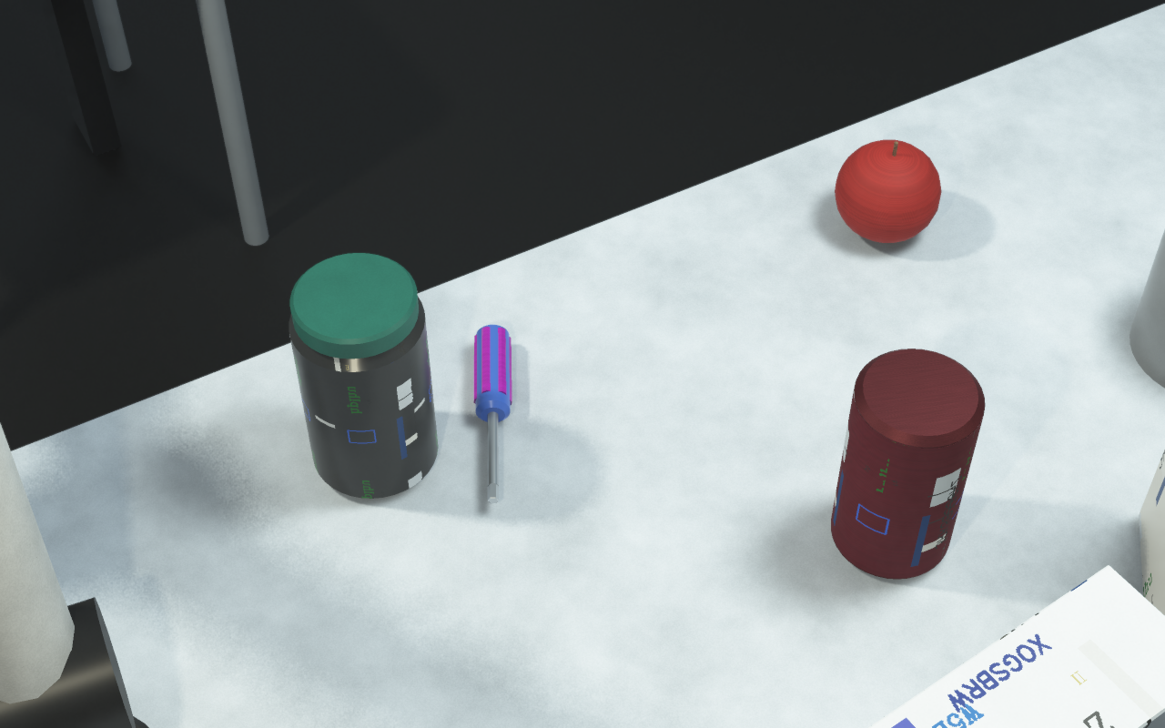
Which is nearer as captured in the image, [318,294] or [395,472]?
[318,294]

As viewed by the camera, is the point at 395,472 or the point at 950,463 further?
the point at 395,472

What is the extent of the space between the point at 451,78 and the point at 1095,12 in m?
0.848

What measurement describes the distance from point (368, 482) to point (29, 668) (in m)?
0.273

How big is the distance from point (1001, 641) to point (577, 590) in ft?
1.219

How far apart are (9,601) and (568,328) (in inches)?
17.58

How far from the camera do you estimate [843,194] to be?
3.613 feet

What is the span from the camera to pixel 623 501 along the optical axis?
3.243ft

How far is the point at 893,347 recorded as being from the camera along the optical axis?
42.00 inches

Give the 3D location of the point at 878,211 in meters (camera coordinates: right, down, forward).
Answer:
(0.185, -0.095, 1.087)

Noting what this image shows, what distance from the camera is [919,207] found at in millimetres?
1087

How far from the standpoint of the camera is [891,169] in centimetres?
108.4

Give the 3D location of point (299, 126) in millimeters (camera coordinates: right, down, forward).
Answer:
(-347, -292, 2140)

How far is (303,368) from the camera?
3.014 feet

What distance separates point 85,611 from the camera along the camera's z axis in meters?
0.765

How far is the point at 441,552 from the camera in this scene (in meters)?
0.965

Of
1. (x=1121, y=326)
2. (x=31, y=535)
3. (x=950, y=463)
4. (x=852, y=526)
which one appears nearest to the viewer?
(x=31, y=535)

